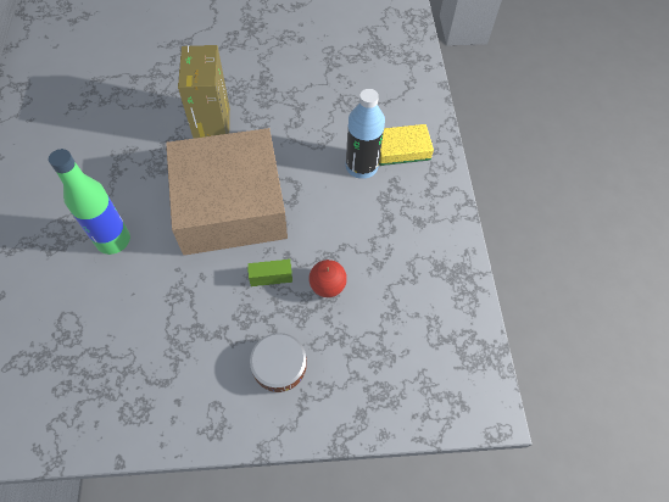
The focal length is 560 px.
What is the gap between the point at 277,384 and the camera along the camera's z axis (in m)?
0.83

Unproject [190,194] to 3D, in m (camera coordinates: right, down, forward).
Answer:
(-0.237, -0.093, 0.924)

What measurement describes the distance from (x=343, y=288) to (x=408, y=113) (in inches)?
16.80

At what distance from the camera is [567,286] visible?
179.9cm

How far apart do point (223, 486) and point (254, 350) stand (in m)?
0.81

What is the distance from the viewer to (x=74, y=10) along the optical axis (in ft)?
4.13

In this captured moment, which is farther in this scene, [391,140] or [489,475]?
[489,475]

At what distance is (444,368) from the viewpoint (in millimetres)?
885

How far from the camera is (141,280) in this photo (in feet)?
3.10

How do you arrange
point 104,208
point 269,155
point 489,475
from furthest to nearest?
point 489,475, point 269,155, point 104,208

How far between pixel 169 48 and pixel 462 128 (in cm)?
122.3

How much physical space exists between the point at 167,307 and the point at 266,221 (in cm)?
21.5

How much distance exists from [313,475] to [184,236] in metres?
0.89

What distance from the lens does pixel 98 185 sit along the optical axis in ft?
2.80

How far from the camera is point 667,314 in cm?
176.1

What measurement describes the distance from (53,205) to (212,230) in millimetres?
327

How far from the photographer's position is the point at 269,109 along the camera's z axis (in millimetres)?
1132

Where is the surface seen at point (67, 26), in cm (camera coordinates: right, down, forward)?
(-59.1, -49.8, 123.4)

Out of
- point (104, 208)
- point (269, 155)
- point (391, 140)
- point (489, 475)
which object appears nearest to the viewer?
point (104, 208)

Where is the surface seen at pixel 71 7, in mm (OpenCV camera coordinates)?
(-597, -551, 1262)

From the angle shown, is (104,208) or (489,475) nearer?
(104,208)

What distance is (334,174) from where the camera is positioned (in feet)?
3.47
